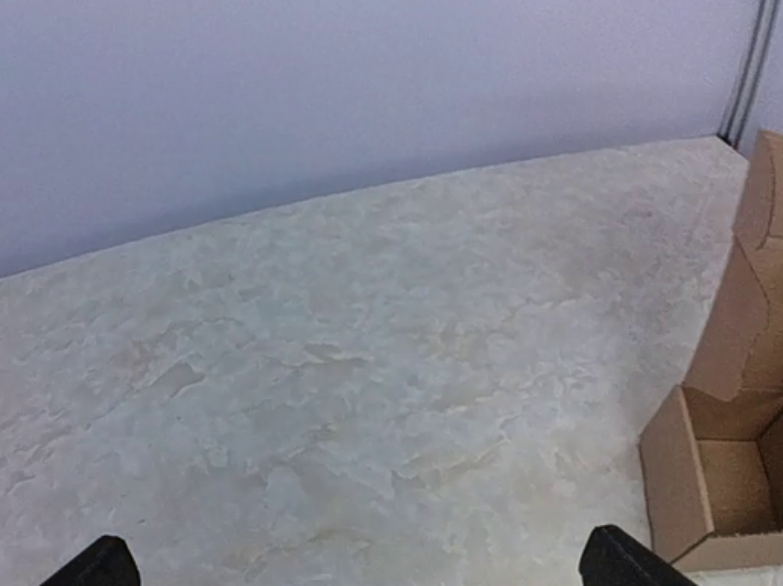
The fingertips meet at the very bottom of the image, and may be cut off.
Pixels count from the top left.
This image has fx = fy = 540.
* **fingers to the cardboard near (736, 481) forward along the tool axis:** 147 millimeters
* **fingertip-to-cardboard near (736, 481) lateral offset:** right 272 millimeters
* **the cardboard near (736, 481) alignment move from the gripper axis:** right 272 millimeters and down 158 millimeters
